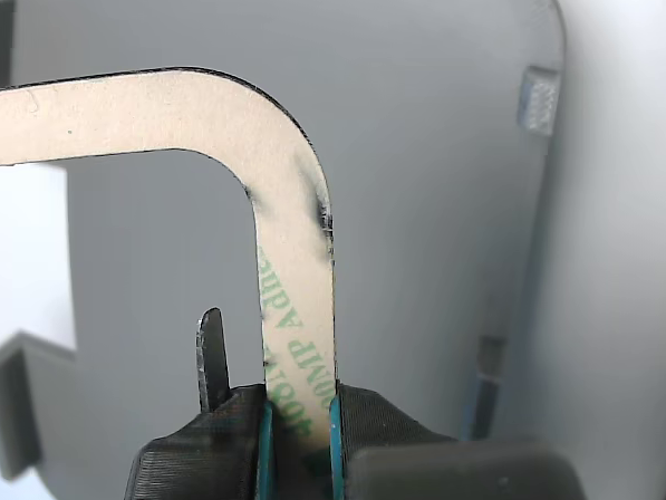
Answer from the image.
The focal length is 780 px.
> Guess how far the spot at pixel (180,3) is from the lens.
Options: 17.4 inches | 5.3 inches | 7.9 inches | 11.7 inches
7.9 inches
> Guess how far the spot at pixel (492,304) is from the lens.
Options: 1.8 inches | 3.8 inches | 7.9 inches | 0.9 inches
7.9 inches
> Guess how far the spot at pixel (39,189) is from the lens.
Options: 5.9 inches | 9.8 inches
9.8 inches
> Guess how far the spot at pixel (627,251) is from the lens.
Options: 4.4 inches | 13.1 inches | 9.1 inches | 6.3 inches
9.1 inches
> Guess how far the spot at pixel (444,130) is from the lens.
Options: 7.4 inches | 4.7 inches
7.4 inches
> Guess how far the spot at pixel (586,7) is from the lens.
Options: 8.2 inches | 12.7 inches
8.2 inches
